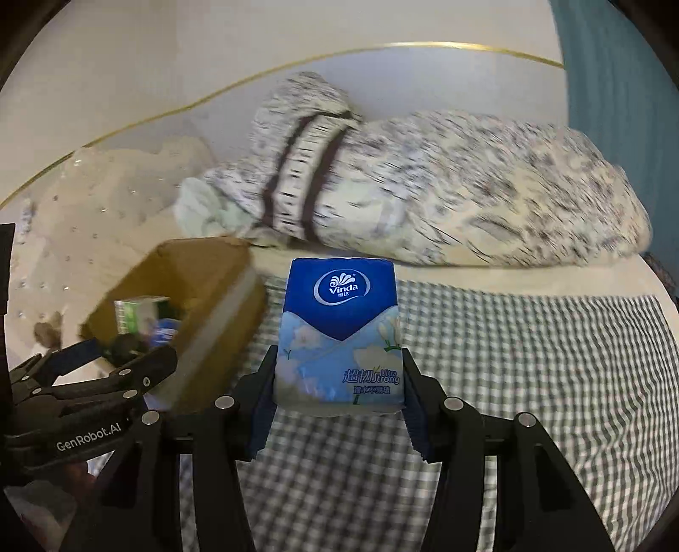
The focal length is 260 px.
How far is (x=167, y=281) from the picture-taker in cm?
45.2

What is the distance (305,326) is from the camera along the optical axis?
0.106m

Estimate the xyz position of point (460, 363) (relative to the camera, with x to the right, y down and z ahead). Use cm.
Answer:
(16.4, 10.6, 31.8)

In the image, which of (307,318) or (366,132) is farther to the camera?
(366,132)

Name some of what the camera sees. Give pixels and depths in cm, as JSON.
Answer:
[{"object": "tissue pack", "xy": [340, 336], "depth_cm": 10.3}]

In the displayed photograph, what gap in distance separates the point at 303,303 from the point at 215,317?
0.248 metres

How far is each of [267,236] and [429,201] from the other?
15.69 inches

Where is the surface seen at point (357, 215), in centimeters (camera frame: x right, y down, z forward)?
(3.1, -12.6, 45.9)

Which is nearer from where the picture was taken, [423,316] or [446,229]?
[423,316]

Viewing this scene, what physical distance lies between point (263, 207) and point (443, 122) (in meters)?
0.492

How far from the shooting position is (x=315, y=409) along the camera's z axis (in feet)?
0.309

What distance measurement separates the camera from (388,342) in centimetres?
10.3

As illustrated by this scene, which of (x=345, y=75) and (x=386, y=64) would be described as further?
(x=345, y=75)

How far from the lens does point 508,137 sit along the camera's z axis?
0.508 m

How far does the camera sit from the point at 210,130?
4.227 feet

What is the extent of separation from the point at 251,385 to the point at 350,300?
5.4cm

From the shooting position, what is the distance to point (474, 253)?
0.437m

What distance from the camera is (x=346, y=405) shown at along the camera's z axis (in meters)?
0.090
